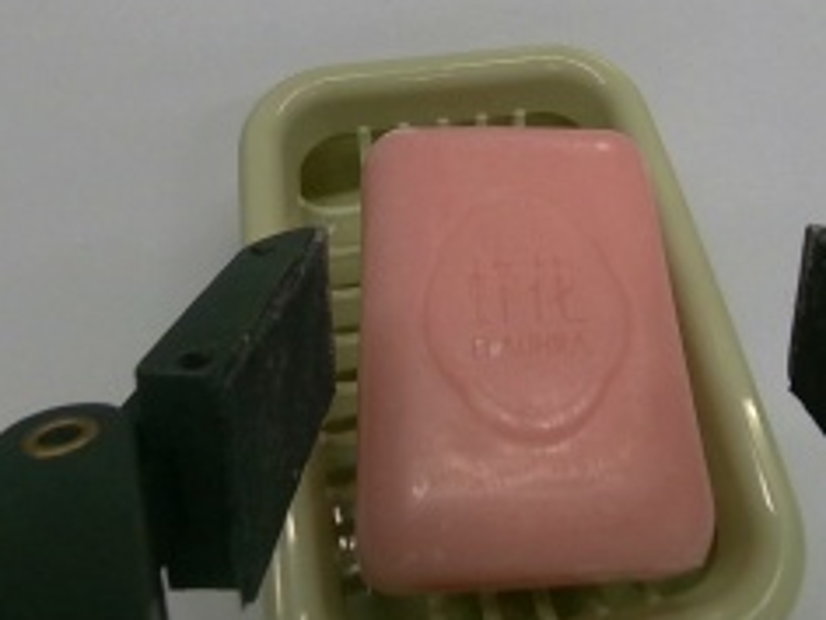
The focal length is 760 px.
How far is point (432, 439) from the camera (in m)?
0.111
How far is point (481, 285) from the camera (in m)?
0.123
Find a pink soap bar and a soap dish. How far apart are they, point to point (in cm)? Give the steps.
Pink soap bar: pixel (530, 457), depth ~ 11.0 cm
Soap dish: pixel (715, 611), depth ~ 11.7 cm
Offset in the image plane ~ 3.9 cm
Depth offset = 11.7 - 11.0 = 0.7 cm
Straight-line distance = sqrt(offset in the image plane**2 + depth offset**2) = sqrt(3.9**2 + 0.7**2) = 4.0 cm
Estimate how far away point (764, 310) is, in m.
0.177
